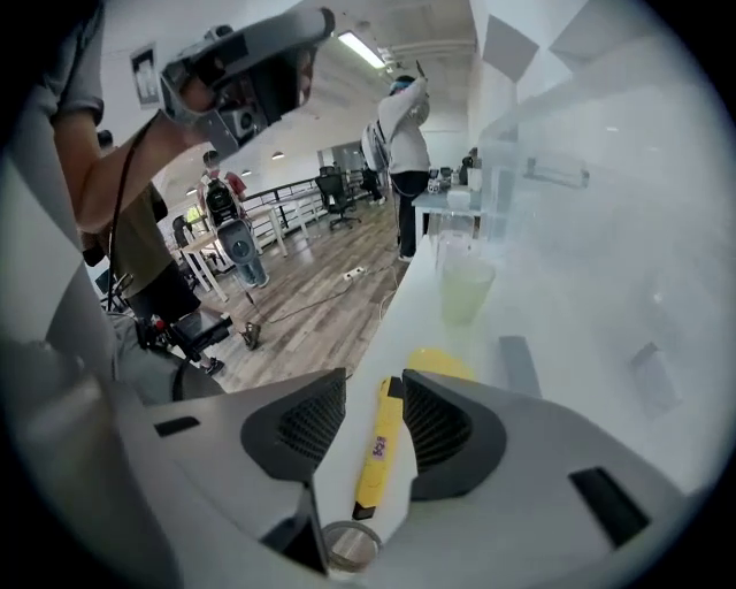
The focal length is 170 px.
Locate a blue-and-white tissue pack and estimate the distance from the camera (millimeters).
can't see any blue-and-white tissue pack
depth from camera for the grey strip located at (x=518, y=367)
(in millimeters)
201 millimetres
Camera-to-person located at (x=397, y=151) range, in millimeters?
1076 millimetres
